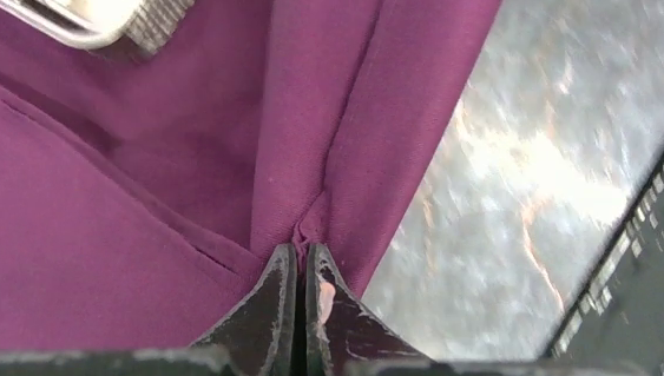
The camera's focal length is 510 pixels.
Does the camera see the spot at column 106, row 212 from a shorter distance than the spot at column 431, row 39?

no

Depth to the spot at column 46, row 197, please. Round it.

approximately 32 cm

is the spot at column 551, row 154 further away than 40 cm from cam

no

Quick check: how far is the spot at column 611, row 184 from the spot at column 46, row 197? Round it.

approximately 36 cm

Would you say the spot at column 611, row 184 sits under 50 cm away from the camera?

yes

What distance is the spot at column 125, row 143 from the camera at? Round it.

approximately 33 cm

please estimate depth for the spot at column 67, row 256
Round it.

approximately 31 cm

